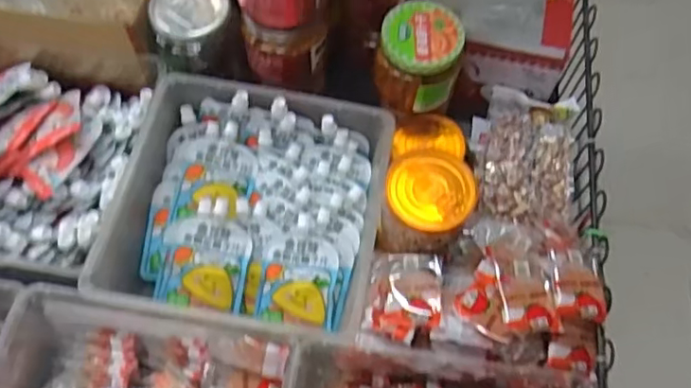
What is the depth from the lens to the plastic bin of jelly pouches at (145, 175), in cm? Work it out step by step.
Edges: (120, 181), (379, 223)
Physical size across the view ≈ 31.9 cm
Size in pixels = √((379 − 120)² + (223 − 181)²) = 262 px
Focal length ≈ 590 px
Depth = focal length × physical size / size in pixels = 590 × 31.9 / 262 = 71.8 cm
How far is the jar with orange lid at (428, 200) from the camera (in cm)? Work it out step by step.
Edges: (428, 149), (428, 252)
Physical size across the view ≈ 11.6 cm
Size in pixels = 252 − 149 = 103 px
Depth = focal length × physical size / size in pixels = 590 × 11.6 / 103 = 66.4 cm
